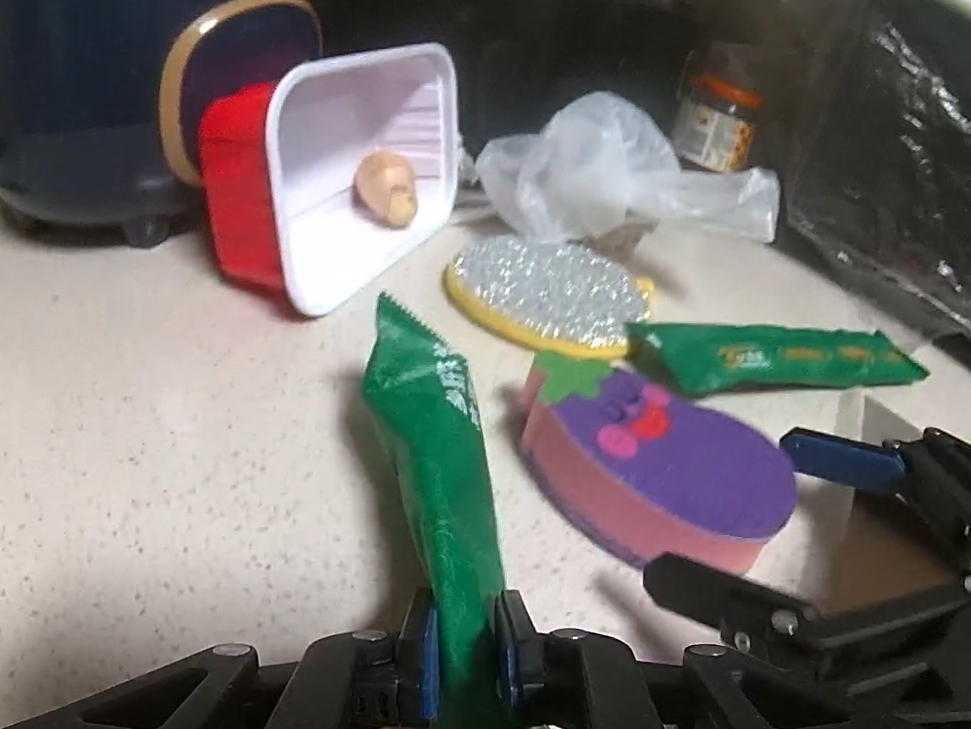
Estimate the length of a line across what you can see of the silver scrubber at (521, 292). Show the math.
True size: about 10.9 cm
Endpoints: (442, 280), (647, 313)
Size in the image = sqrt((647 - 442)^2 + (313 - 280)^2) = 208 px
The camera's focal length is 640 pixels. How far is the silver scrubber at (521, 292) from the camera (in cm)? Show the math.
Distance from the camera = focal length * true size / size in the image = 640 * 10.9 / 208 = 33.5 cm
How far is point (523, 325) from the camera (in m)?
0.29
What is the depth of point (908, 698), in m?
0.11
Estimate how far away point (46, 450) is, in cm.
20.3
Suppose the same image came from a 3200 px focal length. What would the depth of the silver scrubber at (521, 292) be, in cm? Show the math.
Distance from the camera = focal length * true size / size in the image = 3200 * 10.9 / 208 = 167.7 cm
